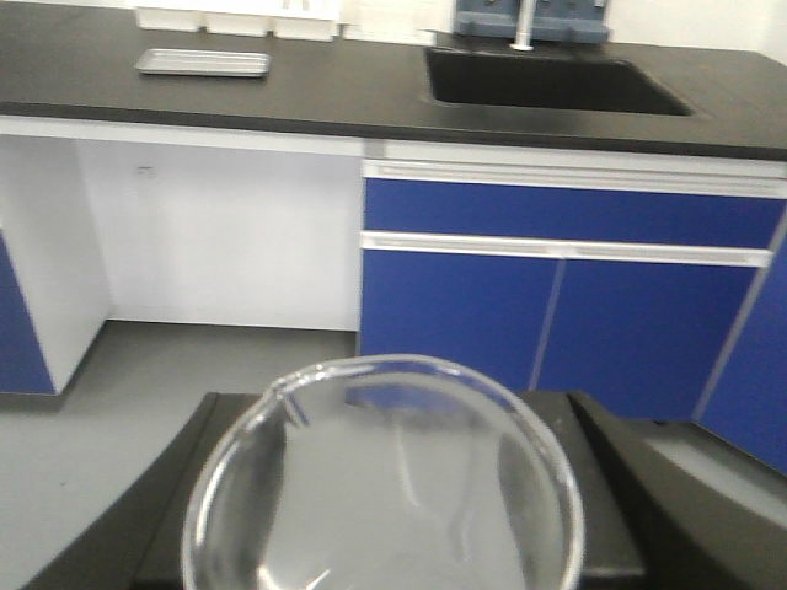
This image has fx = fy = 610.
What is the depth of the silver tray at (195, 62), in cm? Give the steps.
True size ≈ 24.9 cm
Edges: (138, 60), (268, 66)
Apparent size = √((268 - 138)² + (66 - 60)²) = 130 px
Depth = focal length × true size / apparent size = 610 × 24.9 / 130 = 116.8 cm
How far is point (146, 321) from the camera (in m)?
1.722
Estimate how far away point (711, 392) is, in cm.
135.2
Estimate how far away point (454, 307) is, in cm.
124.0
